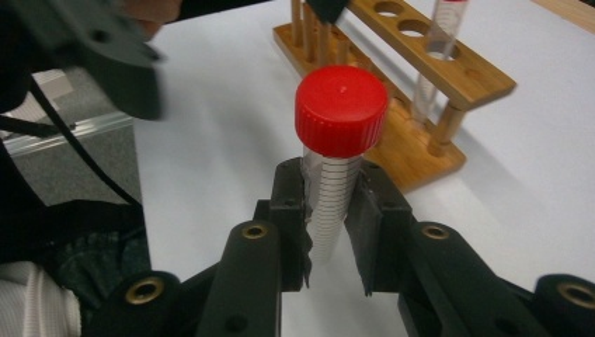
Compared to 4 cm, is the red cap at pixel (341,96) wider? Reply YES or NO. NO
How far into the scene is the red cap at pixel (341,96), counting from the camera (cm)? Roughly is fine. 6 cm
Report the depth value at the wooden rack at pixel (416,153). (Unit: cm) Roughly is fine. 24 cm
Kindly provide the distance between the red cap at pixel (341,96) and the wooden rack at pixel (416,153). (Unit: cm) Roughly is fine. 20 cm
